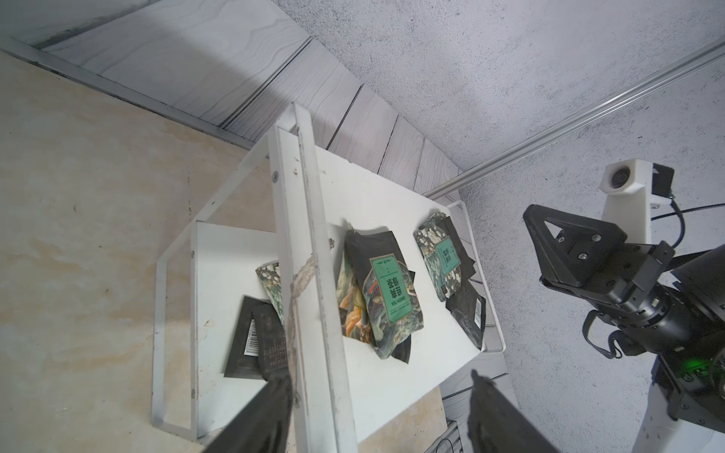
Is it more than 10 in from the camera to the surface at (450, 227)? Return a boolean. True
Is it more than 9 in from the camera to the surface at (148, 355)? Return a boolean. True
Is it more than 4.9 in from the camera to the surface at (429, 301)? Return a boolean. True
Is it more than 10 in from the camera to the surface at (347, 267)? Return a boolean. False
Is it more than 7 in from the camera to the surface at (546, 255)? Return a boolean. True
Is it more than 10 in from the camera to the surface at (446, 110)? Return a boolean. True
